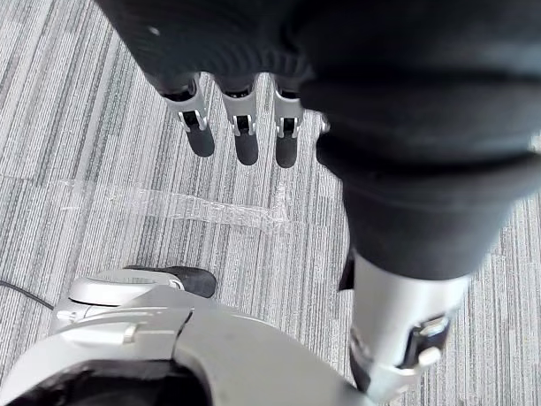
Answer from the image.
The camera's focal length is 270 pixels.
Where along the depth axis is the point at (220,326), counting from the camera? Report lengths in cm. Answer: 12.0 cm
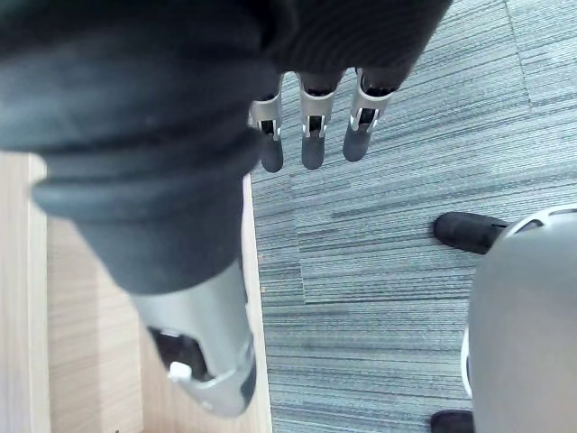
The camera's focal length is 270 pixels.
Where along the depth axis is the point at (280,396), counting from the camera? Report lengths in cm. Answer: 64.3 cm
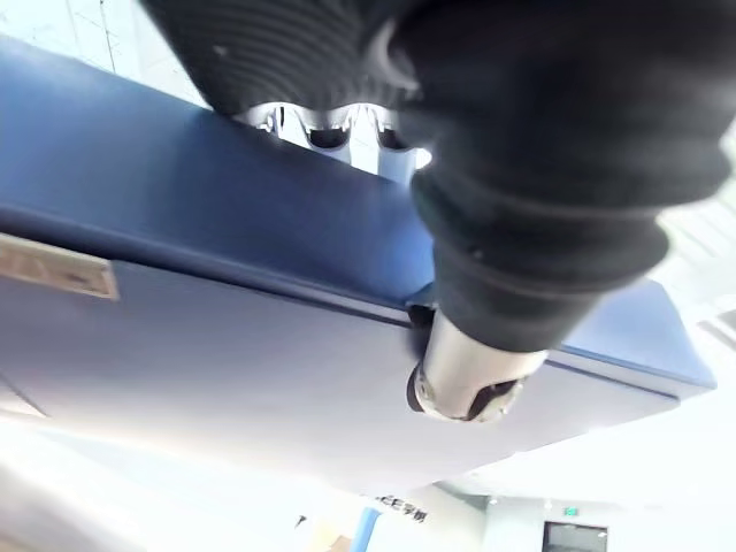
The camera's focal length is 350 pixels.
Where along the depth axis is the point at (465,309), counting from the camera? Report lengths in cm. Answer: 7.1 cm
